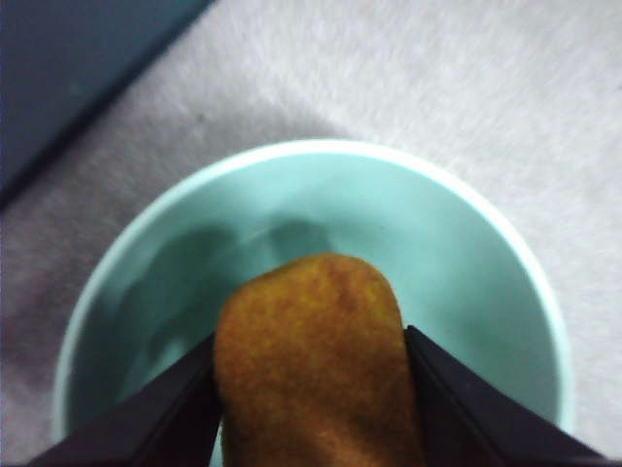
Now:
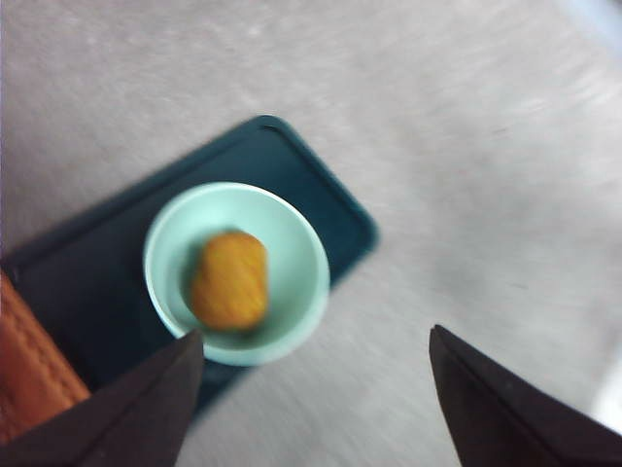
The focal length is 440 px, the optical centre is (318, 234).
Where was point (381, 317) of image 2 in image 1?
[347, 50]
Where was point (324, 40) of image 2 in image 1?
out of view
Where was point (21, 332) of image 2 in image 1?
out of view
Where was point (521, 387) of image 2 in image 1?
on the gripper
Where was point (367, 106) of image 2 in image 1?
out of view
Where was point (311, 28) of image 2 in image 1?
out of view
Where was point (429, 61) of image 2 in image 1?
out of view
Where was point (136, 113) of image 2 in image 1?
out of view
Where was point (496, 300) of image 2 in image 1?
out of view
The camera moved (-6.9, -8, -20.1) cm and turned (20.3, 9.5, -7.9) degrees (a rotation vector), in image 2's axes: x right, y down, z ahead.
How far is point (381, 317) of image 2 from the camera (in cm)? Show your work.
Match in image 1: (347, 50)
Lens distortion: small
With the camera's turn undone = (347, 50) rotated by (-20.3, -9.5, 7.9) degrees = (287, 216)
Shift in y = 216 - 317 = -101 px
Pixels from centre = 216 - 234 = -18 px
Depth = (focal length * move down - pixels from centre * move ahead) / shift = (440 * (-8) - (-18) * (-20.1)) / (-101) = (-3520 - 361.8) / (-101) = -3881.8 / (-101) = 38.4 cm
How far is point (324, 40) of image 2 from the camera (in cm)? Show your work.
Match in image 1: out of view, so can't triangulate
Depth: about 49.5 cm
